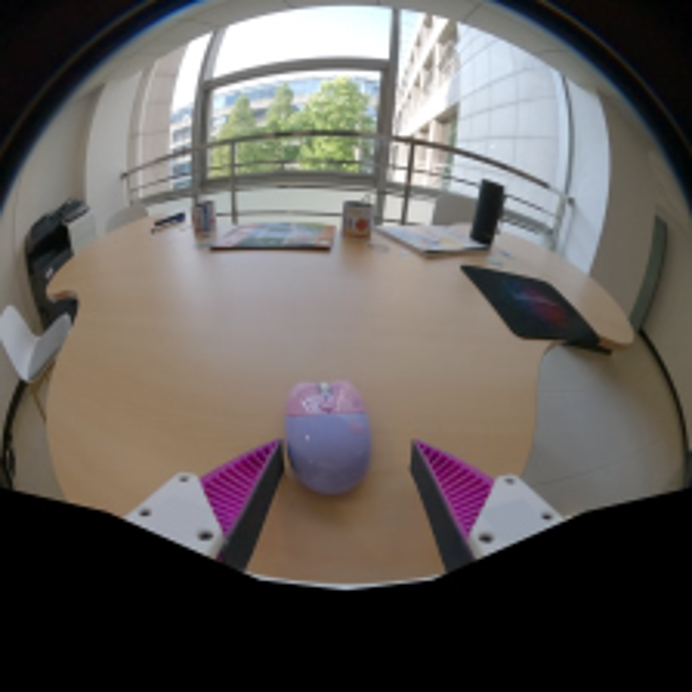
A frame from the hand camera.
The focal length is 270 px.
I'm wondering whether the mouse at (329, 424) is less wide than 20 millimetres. No.
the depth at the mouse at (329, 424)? Roughly 7.0 inches.
